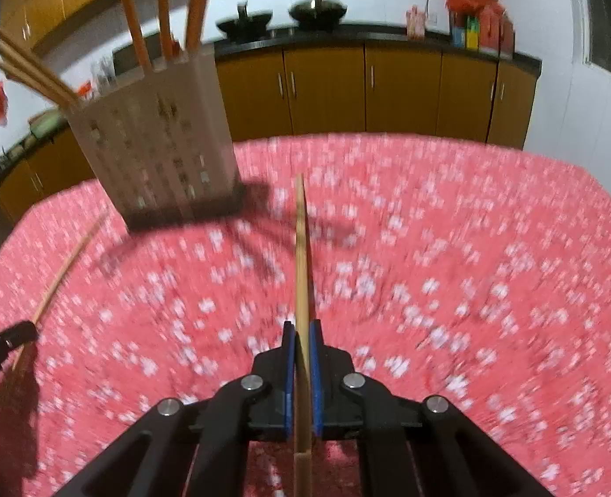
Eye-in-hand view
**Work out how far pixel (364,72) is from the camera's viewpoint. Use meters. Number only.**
1.080

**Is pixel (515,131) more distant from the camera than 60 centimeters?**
yes

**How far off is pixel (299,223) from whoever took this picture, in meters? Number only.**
0.185

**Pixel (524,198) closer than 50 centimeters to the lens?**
yes

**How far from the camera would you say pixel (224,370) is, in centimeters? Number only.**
13.4

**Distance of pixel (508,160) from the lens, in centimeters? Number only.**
29.7

